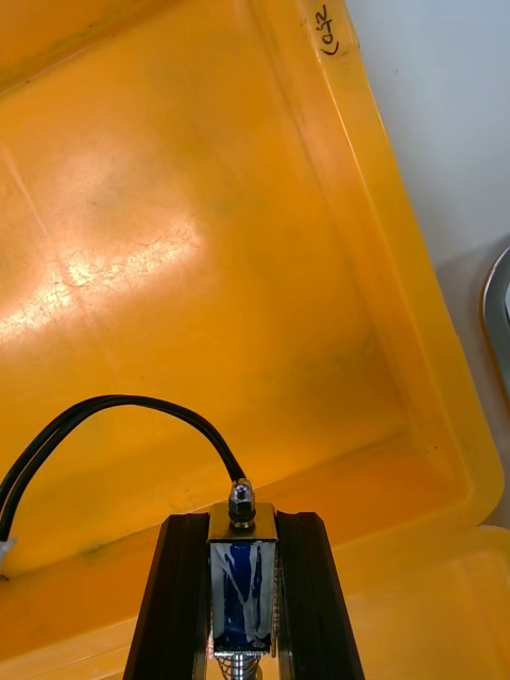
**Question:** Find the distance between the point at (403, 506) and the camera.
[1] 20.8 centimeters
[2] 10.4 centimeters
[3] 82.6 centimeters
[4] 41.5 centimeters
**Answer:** 1

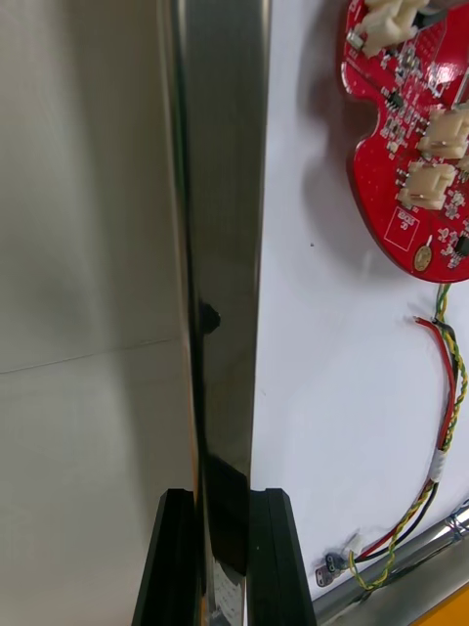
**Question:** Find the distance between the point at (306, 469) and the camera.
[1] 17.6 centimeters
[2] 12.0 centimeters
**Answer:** 1

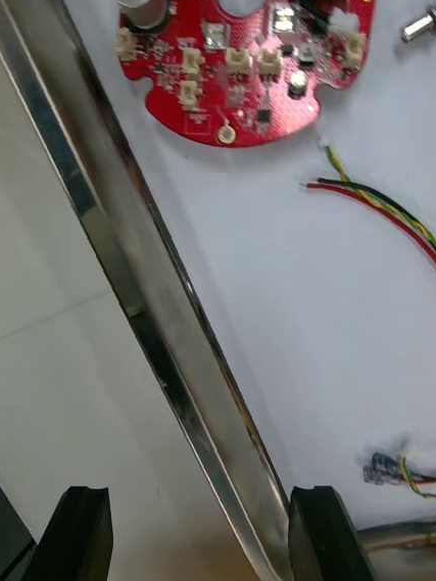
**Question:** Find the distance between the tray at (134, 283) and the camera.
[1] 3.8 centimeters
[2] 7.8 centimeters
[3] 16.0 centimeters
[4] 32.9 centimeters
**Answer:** 3

